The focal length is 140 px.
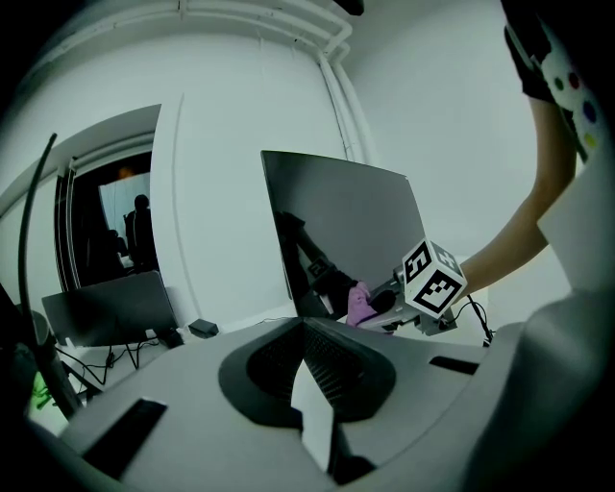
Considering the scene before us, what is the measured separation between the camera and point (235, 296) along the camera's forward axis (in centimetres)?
57.0

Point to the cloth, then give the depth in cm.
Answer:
[361,307], 25.4 cm

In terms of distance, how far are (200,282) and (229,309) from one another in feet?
0.548

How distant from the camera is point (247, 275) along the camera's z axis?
1.969 ft

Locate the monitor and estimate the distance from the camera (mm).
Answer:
(346, 221), 330 mm

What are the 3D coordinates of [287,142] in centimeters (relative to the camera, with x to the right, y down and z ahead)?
(-10.4, -57.4, 70.9)

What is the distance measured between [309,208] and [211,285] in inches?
20.54

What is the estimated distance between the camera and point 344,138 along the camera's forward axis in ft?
2.947

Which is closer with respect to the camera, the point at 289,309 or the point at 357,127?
the point at 289,309

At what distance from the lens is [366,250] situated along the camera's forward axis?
34.4cm

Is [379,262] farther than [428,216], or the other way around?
[428,216]

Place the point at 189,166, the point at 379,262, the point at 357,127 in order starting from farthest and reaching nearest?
the point at 357,127
the point at 189,166
the point at 379,262

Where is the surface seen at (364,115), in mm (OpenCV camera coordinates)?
(493, -1095, 934)

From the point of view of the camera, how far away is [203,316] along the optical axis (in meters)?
0.495

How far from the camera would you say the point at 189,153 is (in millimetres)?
474

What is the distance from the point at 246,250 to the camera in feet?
1.979

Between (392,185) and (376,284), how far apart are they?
1.210ft

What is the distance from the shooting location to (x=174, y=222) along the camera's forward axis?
45.1 centimetres

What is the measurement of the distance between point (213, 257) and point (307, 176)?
49.2 centimetres
